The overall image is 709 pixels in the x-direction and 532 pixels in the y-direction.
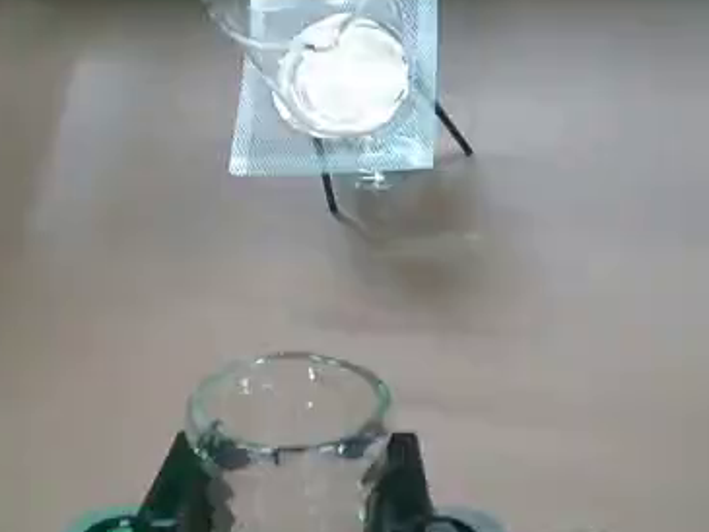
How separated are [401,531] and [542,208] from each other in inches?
17.71

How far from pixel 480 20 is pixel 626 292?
0.783 ft

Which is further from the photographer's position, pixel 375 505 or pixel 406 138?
pixel 406 138

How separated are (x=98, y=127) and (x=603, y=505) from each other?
494mm

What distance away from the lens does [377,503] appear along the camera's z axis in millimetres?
130

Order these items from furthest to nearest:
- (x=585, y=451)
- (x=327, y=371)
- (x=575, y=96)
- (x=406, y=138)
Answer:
(x=575, y=96) > (x=585, y=451) > (x=406, y=138) > (x=327, y=371)

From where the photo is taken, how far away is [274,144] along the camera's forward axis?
45.5 cm

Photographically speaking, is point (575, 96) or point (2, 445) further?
point (2, 445)

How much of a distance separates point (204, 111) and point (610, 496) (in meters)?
0.42

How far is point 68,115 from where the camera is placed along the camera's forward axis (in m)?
0.66

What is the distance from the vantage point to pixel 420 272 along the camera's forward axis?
0.55 m

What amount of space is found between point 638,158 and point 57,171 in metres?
0.47

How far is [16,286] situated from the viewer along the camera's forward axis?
628 millimetres

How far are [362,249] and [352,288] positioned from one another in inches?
1.18

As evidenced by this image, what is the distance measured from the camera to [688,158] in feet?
1.72

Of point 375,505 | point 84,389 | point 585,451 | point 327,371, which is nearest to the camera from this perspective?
point 375,505

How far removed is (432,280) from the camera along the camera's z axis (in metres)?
0.55

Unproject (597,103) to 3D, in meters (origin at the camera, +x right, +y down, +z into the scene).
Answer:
(0.178, -0.120, 0.546)

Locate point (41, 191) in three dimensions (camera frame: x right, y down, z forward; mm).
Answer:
(-272, -65, 645)

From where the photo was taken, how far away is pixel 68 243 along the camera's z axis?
0.63 metres

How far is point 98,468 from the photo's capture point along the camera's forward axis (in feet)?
1.88

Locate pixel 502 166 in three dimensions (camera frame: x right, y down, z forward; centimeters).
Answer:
(10.9, -7.4, 55.3)

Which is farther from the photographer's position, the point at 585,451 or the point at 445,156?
the point at 445,156
